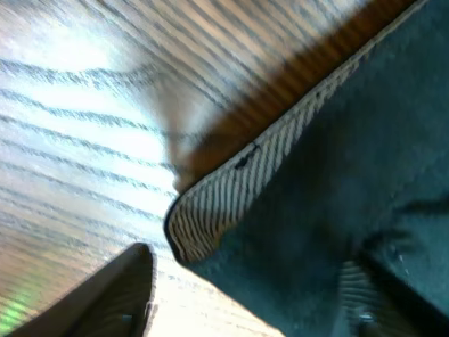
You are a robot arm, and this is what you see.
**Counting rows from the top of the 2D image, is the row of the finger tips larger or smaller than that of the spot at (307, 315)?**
smaller

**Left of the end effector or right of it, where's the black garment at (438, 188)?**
right

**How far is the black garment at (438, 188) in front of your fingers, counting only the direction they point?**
8 millimetres

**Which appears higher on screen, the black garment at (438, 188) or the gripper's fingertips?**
the black garment at (438, 188)

